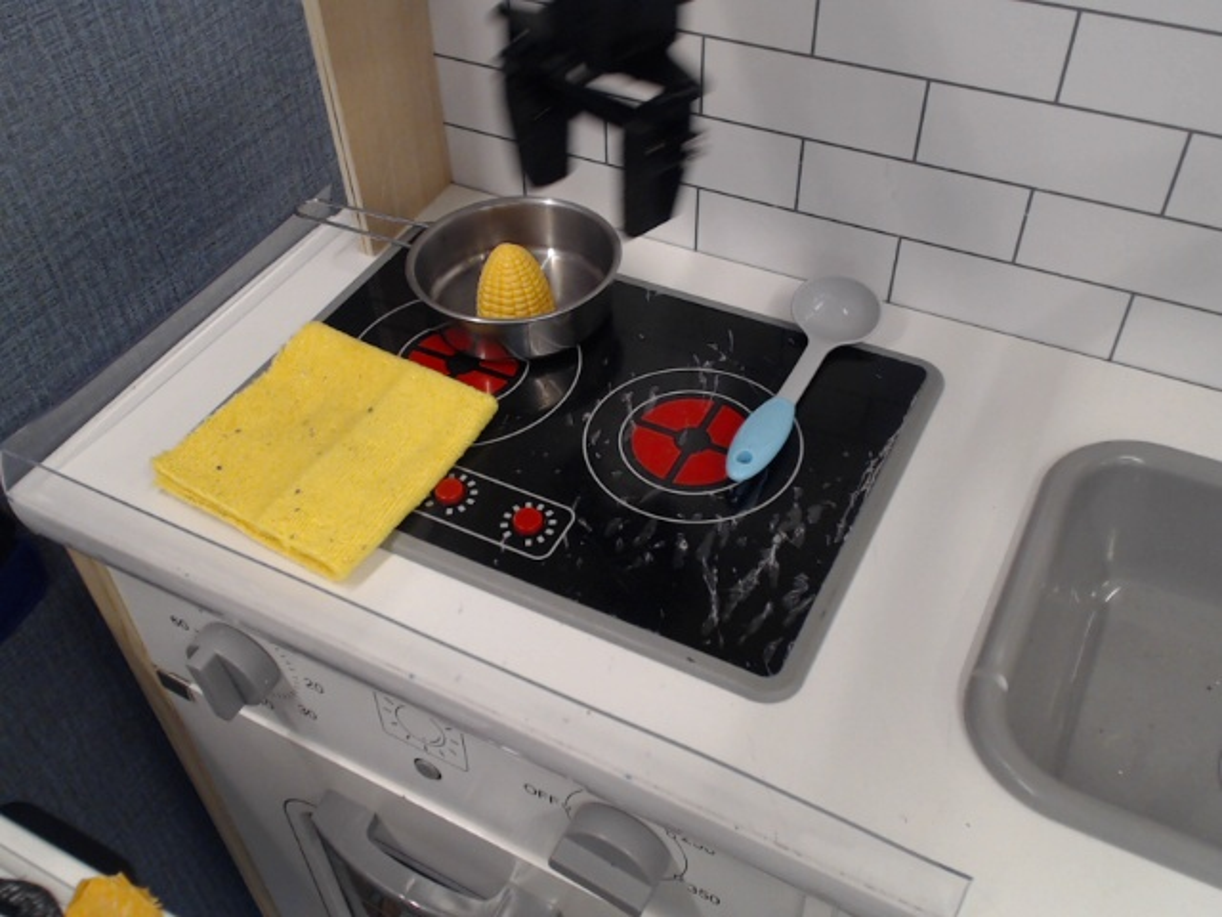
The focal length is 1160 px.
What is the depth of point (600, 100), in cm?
43.3
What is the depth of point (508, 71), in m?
0.451
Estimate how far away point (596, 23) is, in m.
0.407
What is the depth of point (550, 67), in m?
0.456
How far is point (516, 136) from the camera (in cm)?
46.7
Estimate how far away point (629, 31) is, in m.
0.418
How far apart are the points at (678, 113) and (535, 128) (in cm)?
7.8
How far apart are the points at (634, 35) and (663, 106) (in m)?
0.031
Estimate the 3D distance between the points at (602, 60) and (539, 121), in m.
0.056
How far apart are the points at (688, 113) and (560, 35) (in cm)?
5.7
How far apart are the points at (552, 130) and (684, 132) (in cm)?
8.0
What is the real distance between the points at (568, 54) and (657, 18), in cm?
3.6
